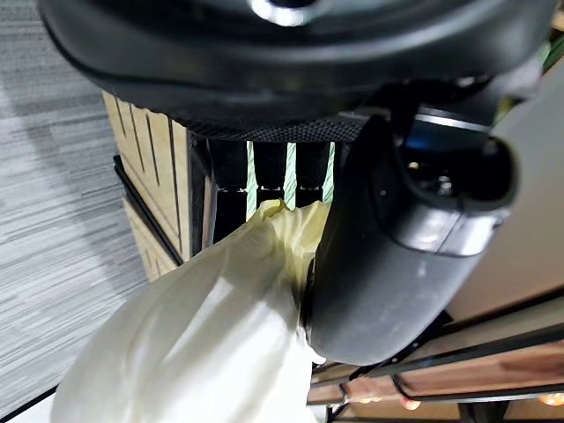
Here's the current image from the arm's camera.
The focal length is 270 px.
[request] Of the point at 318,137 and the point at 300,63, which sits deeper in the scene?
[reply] point at 318,137
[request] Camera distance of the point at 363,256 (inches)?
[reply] 2.1
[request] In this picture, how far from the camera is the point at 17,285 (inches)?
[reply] 42.8
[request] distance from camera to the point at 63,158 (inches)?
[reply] 33.3
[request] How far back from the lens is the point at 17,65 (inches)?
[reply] 24.8
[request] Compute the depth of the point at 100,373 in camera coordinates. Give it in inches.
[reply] 3.0
